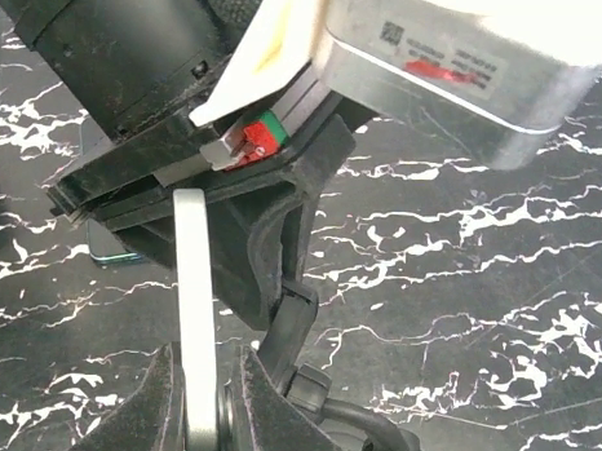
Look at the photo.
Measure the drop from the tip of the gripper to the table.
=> around 23.8 centimetres
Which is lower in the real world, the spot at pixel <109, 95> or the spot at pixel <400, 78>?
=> the spot at pixel <109, 95>
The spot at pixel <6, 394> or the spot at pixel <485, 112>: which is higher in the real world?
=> the spot at pixel <485, 112>
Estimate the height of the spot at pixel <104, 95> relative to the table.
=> around 27.4 centimetres
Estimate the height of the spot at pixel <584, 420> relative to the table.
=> around 0.0 centimetres
